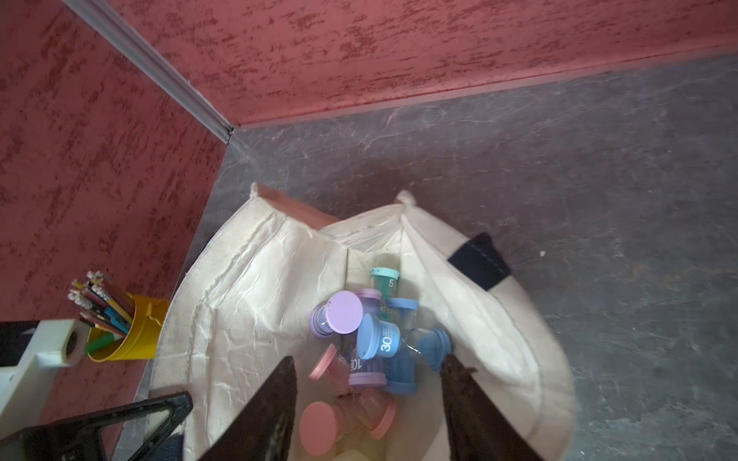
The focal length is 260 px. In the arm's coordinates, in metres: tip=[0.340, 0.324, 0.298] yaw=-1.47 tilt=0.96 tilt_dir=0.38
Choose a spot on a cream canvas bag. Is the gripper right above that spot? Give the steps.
Cream canvas bag: at (255, 320)
Spot straight below the gripper: (443, 364)
Gap right in the image ≈ -0.184 m
Gap up in the image ≈ 0.040 m
Image right, in the arm's axes = (cos(yaw), sin(yaw)) = (cos(-1.47), sin(-1.47)) = (0.101, -0.995)
Image up, in the arm's axes = (-sin(yaw), cos(yaw)) = (0.995, 0.101)
Move = gap right × image right + gap up × image up = -0.184 × (0.101, -0.995) + 0.040 × (0.995, 0.101) = (0.021, 0.187) m
Target = tip + move = (0.340, 0.324) + (0.021, 0.187) = (0.361, 0.511) m
Distance to move = √(0.021² + 0.187²) = 0.188 m
Lined up (within 0.02 m)? 0.188 ≥ 0.02, so no
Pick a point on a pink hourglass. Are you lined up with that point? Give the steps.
Pink hourglass: at (331, 423)
Spot straight below the gripper: (443, 364)
Gap right in the image ≈ -0.105 m
Gap up in the image ≈ -0.052 m
Image right, in the arm's axes = (cos(yaw), sin(yaw)) = (cos(-1.47), sin(-1.47)) = (0.101, -0.995)
Image up, in the arm's axes = (-sin(yaw), cos(yaw)) = (0.995, 0.101)
Move = gap right × image right + gap up × image up = -0.105 × (0.101, -0.995) + (-0.052) × (0.995, 0.101) = (-0.062, 0.099) m
Target = tip + move = (0.340, 0.324) + (-0.062, 0.099) = (0.278, 0.423) m
Distance to move = √((-0.062)² + 0.099²) = 0.117 m
Lined up (within 0.02 m)? 0.117 ≥ 0.02, so no
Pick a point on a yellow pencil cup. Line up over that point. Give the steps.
Yellow pencil cup: at (135, 331)
Spot straight below the gripper: (443, 364)
Gap right in the image ≈ -0.416 m
Gap up in the image ≈ 0.033 m
Image right, in the arm's axes = (cos(yaw), sin(yaw)) = (cos(-1.47), sin(-1.47)) = (0.101, -0.995)
Image up, in the arm's axes = (-sin(yaw), cos(yaw)) = (0.995, 0.101)
Move = gap right × image right + gap up × image up = -0.416 × (0.101, -0.995) + 0.033 × (0.995, 0.101) = (-0.009, 0.417) m
Target = tip + move = (0.340, 0.324) + (-0.009, 0.417) = (0.331, 0.741) m
Distance to move = √((-0.009)² + 0.417²) = 0.417 m
Lined up before the move (within 0.02 m)? 0.417 ≥ 0.02, so no
